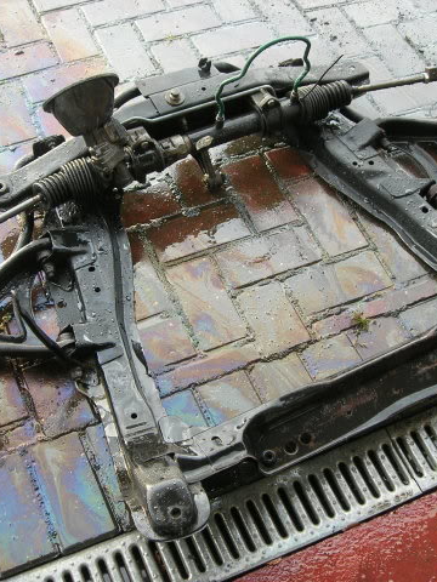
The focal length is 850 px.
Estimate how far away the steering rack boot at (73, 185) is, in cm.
155.2
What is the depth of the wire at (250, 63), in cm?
161.6
